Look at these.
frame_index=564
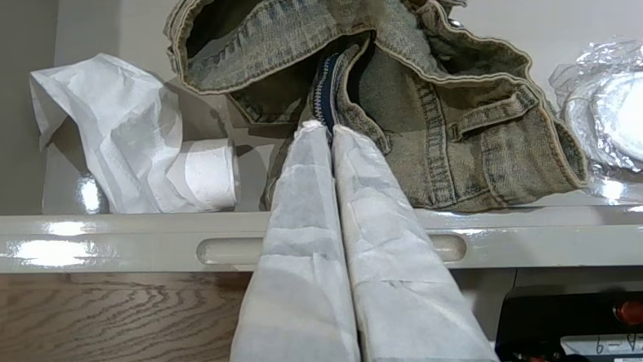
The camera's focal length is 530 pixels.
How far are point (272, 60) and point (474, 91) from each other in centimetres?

12.0 centimeters.

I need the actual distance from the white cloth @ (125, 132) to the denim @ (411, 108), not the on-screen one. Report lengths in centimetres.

21.3 centimeters.

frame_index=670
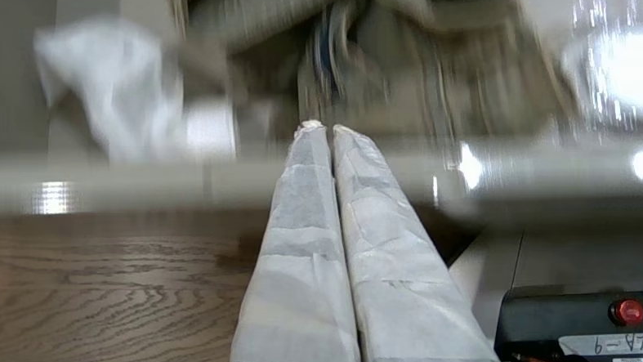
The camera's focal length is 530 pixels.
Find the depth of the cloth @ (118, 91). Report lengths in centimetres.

39.6 centimeters.

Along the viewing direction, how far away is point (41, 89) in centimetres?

46.2 centimeters.

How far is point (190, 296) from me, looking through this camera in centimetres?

82.6 centimeters.

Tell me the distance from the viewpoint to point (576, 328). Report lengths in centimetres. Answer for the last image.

58.8 centimeters.

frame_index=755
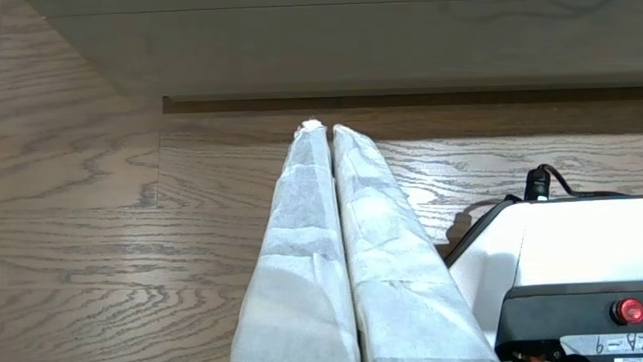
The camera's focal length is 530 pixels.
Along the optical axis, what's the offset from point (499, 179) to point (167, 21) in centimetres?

-26.4 centimeters.

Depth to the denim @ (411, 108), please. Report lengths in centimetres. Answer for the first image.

30.2 centimeters.

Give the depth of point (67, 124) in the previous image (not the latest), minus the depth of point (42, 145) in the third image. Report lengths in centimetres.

-39.8 centimeters.

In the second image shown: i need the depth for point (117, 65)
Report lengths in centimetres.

40.2 centimeters.

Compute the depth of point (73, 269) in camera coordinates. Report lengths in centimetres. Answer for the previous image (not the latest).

83.2 centimeters.

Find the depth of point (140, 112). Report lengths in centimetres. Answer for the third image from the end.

39.6 centimeters.

